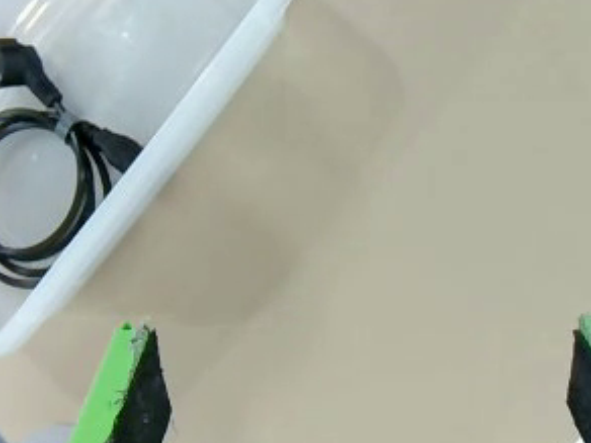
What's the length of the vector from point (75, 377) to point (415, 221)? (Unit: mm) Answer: ~279 mm
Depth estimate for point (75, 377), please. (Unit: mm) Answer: ~534 mm
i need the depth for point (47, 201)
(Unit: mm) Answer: ~526 mm
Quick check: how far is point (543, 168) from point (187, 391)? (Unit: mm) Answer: ~301 mm
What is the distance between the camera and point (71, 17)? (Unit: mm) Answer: ~529 mm
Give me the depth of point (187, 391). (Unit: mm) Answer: ~522 mm
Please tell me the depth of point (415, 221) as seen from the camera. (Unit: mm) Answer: ~506 mm
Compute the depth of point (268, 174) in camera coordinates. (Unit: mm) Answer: ~520 mm
